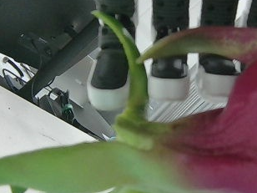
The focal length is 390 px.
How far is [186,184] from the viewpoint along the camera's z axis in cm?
11.4

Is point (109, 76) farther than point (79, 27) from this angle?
No

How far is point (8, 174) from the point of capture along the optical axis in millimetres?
137

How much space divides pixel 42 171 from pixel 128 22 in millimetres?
63

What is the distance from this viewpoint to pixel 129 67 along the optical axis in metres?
0.150

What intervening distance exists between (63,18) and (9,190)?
1.829 ft

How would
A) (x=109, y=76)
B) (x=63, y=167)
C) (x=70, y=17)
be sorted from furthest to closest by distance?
1. (x=70, y=17)
2. (x=109, y=76)
3. (x=63, y=167)

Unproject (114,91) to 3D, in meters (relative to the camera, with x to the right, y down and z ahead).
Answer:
(-0.005, -0.002, 0.151)

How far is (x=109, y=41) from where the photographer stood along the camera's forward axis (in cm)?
15.3

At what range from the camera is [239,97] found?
112 mm

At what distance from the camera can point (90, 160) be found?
12.5 cm

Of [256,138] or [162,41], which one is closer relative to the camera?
[256,138]

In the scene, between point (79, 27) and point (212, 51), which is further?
point (79, 27)

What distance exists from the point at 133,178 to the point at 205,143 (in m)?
0.025

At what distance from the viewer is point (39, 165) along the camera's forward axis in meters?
0.131

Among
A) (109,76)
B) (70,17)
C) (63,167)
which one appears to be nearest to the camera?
(63,167)

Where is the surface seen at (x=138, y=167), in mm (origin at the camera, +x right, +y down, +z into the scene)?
(3, 22, 120)

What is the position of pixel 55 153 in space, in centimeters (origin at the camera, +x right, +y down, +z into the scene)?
(-2.3, 1.9, 12.9)

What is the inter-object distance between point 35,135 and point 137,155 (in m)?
0.736

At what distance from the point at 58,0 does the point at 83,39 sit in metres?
0.134

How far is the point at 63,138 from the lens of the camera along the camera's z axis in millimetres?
964

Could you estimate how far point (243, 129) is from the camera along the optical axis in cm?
10.9

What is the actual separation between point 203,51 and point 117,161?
0.047m
